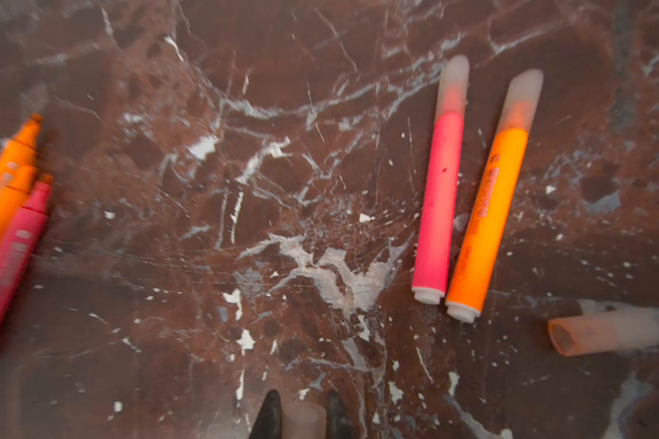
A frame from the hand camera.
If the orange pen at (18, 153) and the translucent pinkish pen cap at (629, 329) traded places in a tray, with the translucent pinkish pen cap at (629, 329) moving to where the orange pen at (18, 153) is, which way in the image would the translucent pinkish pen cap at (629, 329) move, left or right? left
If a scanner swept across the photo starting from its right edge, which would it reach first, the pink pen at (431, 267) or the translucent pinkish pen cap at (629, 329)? the translucent pinkish pen cap
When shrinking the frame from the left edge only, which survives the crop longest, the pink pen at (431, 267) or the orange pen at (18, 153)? the pink pen
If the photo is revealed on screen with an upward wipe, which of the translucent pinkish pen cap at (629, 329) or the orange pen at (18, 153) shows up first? the translucent pinkish pen cap
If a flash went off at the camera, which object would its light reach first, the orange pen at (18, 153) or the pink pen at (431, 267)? the pink pen
